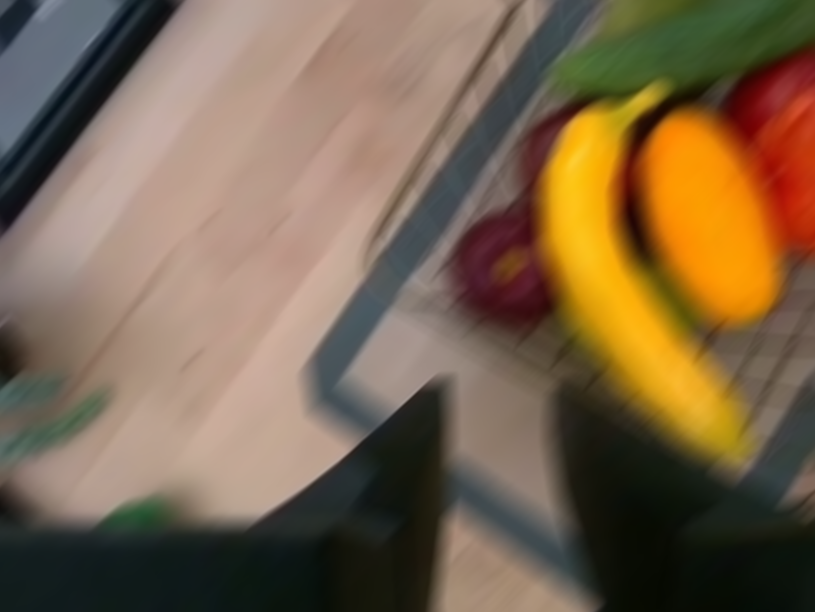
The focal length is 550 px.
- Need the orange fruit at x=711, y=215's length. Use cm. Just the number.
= 10.8
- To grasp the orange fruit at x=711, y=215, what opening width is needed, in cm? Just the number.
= 5.3
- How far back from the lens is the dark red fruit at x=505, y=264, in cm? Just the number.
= 28.5
